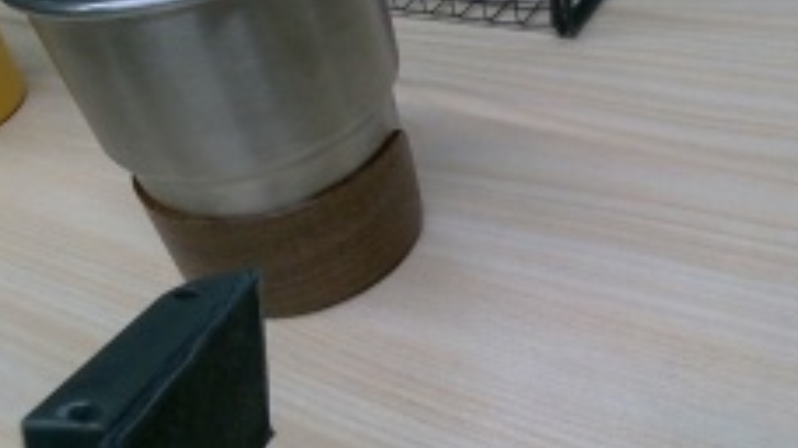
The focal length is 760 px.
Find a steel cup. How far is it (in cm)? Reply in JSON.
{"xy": [218, 47], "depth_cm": 13.8}
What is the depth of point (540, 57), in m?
0.26
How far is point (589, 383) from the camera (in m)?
0.16
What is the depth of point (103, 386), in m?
0.07
